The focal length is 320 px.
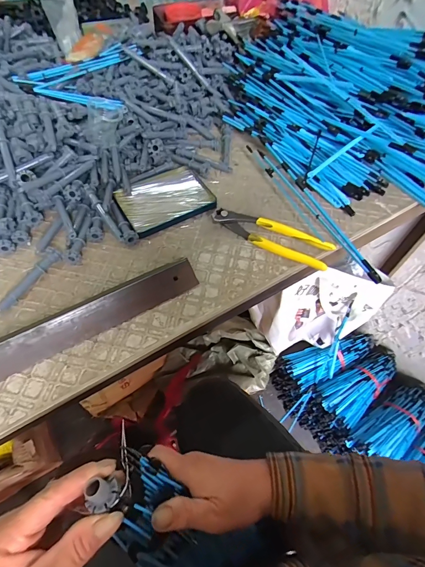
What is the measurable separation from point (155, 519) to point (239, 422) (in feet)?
0.875

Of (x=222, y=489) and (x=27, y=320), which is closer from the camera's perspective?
(x=222, y=489)

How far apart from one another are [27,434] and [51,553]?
2.313ft

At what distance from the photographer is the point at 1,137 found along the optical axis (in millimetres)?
431

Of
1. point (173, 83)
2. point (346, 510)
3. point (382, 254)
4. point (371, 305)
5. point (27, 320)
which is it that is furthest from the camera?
point (382, 254)

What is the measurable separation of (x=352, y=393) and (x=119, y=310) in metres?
0.755

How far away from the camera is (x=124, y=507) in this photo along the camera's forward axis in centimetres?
23.0

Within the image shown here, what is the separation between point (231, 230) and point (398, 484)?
32.8 cm

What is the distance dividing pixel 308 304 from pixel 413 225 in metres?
0.291

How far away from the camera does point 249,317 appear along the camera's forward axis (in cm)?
99.7

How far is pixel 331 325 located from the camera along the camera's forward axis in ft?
2.772

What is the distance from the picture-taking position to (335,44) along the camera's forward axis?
49.6 cm

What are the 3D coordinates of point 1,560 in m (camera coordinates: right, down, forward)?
(-0.128, 0.168, 0.192)

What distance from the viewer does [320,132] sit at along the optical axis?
0.496 m

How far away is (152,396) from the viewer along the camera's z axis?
39.93 inches

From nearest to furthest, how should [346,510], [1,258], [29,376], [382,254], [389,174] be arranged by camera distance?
[346,510] < [29,376] < [1,258] < [389,174] < [382,254]

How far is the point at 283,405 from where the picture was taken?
102.6 centimetres

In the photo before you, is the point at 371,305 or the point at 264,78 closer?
the point at 264,78

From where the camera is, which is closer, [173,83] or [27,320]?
[27,320]

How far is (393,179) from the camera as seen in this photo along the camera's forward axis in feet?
1.590

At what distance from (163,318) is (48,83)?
43.4cm

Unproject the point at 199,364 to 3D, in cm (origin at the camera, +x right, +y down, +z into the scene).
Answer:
(-4.1, 25.5, 99.5)

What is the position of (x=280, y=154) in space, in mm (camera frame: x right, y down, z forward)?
(105, -200, 491)
